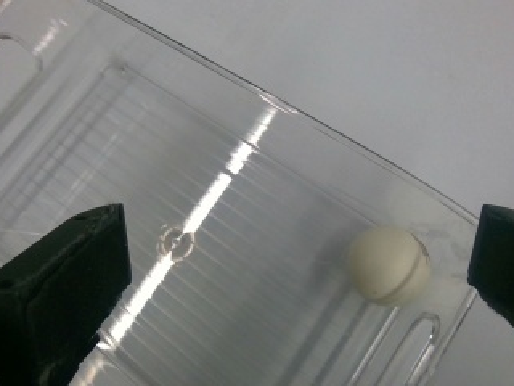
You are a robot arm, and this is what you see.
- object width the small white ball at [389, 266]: 36 mm.
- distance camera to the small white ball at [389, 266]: 160 mm.
